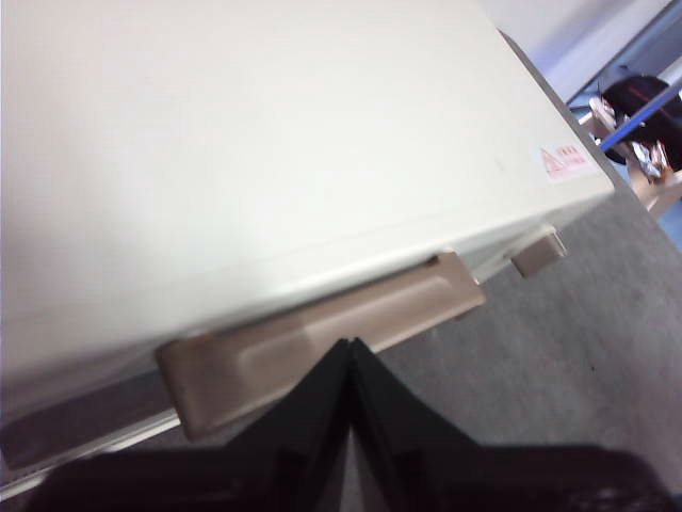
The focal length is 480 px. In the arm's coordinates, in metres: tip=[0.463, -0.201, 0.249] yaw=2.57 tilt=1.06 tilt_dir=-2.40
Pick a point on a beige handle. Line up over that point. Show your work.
Beige handle: pixel (321, 341)
Spot straight below the gripper: (315, 405)
Offset right in the picture ≈ 0.007 m
Offset up in the picture ≈ 0.028 m
Picture right, in the arm's axes = (cos(yaw), sin(yaw)) = (cos(2.57), sin(2.57)) = (-0.841, 0.541)
Picture up, in the arm's axes = (-sin(yaw), cos(yaw)) = (-0.541, -0.841)
Move = offset right · picture right + offset up · picture up = 0.007 · (-0.841, 0.541) + 0.028 · (-0.541, -0.841) = (-0.021, -0.020) m
Goal = tip + move = (0.463, -0.201) + (-0.021, -0.020) = (0.442, -0.221) m
Distance to move = √((-0.021)² + (-0.020)²) = 0.029 m
Lined up before the move (within 0.02 m)? 0.029 ≥ 0.02, so no
